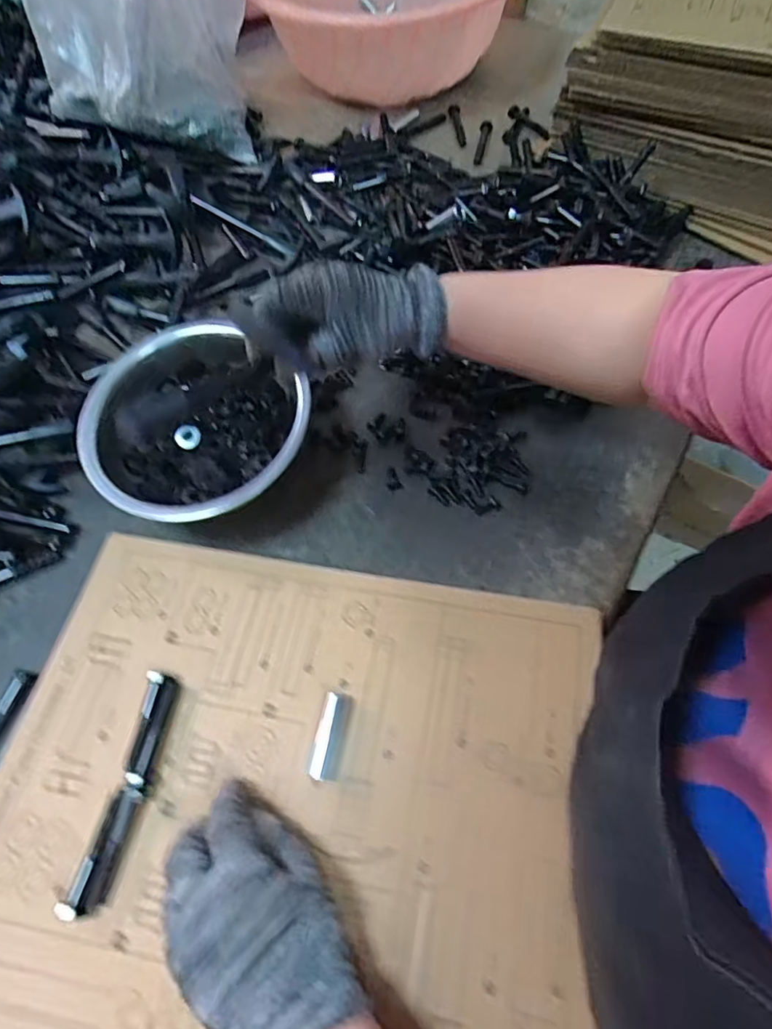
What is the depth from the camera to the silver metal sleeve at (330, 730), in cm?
35.2
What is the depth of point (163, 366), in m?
0.413
